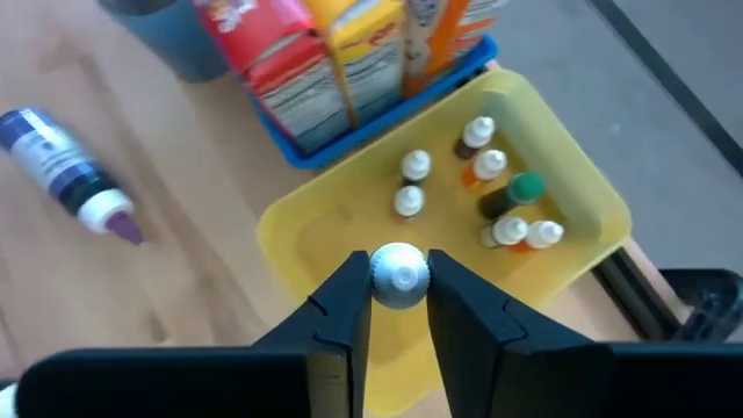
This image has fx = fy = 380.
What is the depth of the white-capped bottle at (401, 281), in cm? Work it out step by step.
Physical size ≈ 1.6 cm
Edge pixels: (397, 243), (404, 308)
Size in pixels = sqrt((404 - 397)^2 + (308 - 243)^2) = 65 px
Distance = focal length * physical size / size in pixels = 380 * 1.6 / 65 = 9.4 cm
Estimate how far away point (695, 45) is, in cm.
131.8
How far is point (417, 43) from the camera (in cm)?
23.3
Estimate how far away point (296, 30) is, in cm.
15.7
